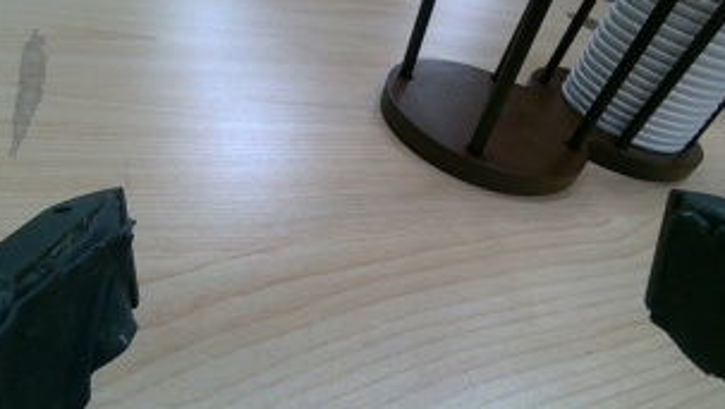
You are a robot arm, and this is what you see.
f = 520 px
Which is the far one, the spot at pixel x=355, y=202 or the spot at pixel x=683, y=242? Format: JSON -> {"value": "spot at pixel x=355, y=202"}
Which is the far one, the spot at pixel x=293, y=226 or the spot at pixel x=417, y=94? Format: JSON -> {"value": "spot at pixel x=417, y=94"}
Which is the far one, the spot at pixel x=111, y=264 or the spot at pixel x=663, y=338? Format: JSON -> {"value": "spot at pixel x=663, y=338"}
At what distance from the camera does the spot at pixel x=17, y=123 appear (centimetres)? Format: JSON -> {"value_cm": 18.0}
